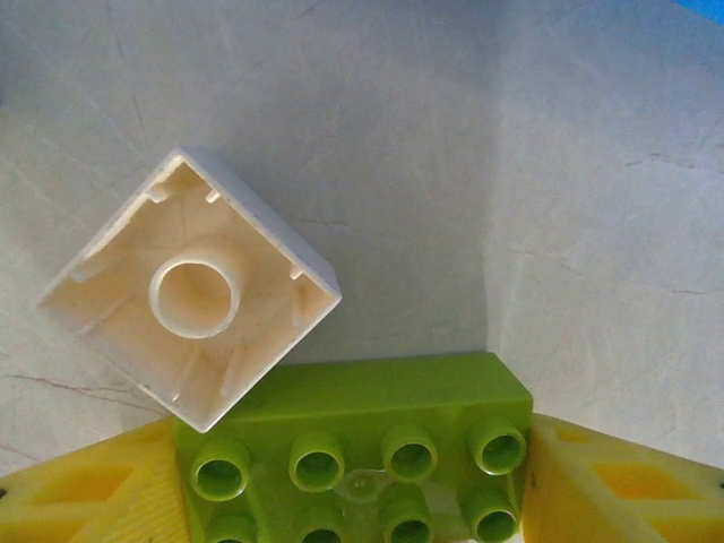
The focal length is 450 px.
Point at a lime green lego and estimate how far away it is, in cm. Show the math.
Location: (401, 449)
Edge pixels: (178, 452), (526, 446)
Size in pixels = sqrt((526 - 178)^2 + (452 - 446)^2) = 348 px
True size: about 6.2 cm
Depth = focal length * true size / size in pixels = 450 * 6.2 / 348 = 8.0 cm
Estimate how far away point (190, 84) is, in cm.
7.8
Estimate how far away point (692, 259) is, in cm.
9.9
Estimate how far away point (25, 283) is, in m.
0.083
